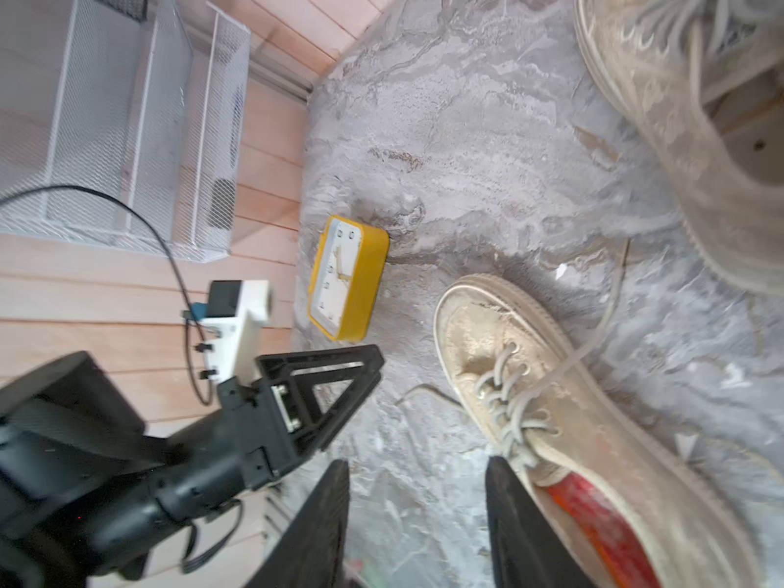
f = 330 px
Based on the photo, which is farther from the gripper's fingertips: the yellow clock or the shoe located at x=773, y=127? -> The yellow clock.
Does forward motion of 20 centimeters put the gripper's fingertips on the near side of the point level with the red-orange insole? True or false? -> False.
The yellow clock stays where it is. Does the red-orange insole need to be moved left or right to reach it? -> Left.
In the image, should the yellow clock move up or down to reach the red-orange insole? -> Down.
